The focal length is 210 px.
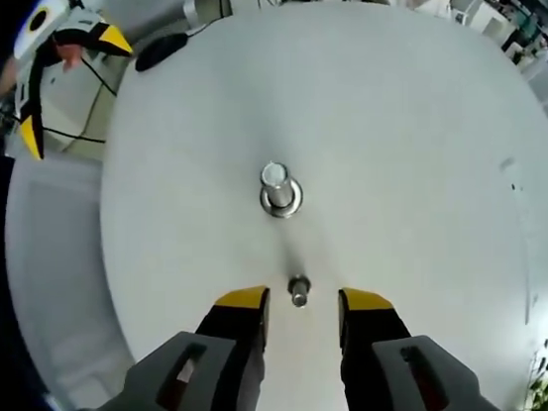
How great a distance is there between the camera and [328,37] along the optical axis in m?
0.240

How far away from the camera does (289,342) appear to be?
0.164m

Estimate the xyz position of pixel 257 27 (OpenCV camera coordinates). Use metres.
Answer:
(-0.039, -0.303, 0.263)

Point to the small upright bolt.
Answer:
[297, 290]

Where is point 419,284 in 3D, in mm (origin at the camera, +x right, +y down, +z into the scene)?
(140, 80, 159)

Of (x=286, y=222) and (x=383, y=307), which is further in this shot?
(x=286, y=222)

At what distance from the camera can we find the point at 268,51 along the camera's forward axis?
0.241 meters

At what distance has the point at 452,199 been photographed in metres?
0.171

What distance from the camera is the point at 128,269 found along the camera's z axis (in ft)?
0.645

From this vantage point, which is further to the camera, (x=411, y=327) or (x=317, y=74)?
(x=317, y=74)

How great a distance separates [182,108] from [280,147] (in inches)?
5.75

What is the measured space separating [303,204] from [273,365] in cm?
16.2

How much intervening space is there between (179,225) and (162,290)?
74mm

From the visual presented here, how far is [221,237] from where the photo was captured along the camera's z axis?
192mm

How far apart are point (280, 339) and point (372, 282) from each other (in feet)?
0.324

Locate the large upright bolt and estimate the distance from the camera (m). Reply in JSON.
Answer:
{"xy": [279, 189], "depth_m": 0.132}

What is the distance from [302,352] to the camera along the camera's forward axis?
0.160 m

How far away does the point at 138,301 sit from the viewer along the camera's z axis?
0.187 m

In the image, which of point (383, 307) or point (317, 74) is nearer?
point (383, 307)
